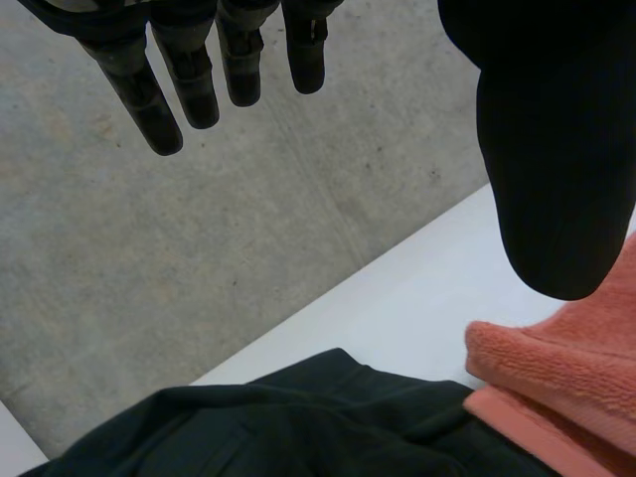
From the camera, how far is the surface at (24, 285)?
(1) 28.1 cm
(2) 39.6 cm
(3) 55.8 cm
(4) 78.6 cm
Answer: (3)
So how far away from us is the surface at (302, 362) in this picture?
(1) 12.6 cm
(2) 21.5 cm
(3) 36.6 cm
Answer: (3)
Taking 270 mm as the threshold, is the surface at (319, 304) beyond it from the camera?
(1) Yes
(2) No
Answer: (1)
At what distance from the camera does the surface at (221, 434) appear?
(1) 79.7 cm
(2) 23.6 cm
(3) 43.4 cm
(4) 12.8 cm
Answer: (2)
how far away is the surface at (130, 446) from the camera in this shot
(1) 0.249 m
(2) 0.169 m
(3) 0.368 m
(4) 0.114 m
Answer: (1)
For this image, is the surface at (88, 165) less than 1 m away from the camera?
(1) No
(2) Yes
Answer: (2)
